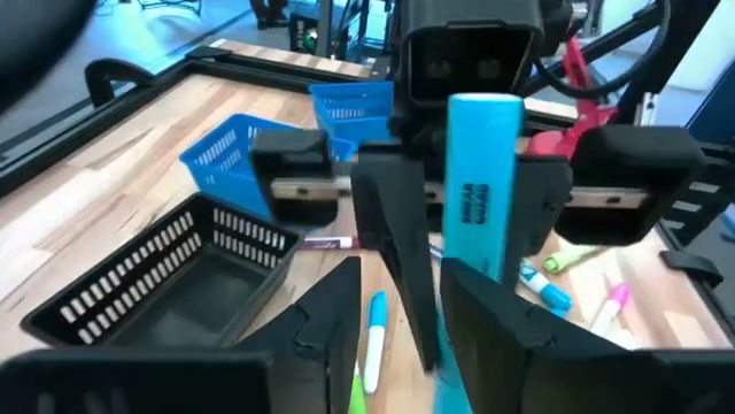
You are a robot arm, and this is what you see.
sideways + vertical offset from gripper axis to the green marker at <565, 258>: right: 0.197 metres, then down: 0.127 metres
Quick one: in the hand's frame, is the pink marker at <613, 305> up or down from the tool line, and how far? down: 0.149 metres
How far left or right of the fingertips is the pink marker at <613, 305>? right: 0.222 metres
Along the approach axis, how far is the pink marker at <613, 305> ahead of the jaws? roughly 0.204 metres
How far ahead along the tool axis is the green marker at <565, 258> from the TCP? roughly 0.258 metres
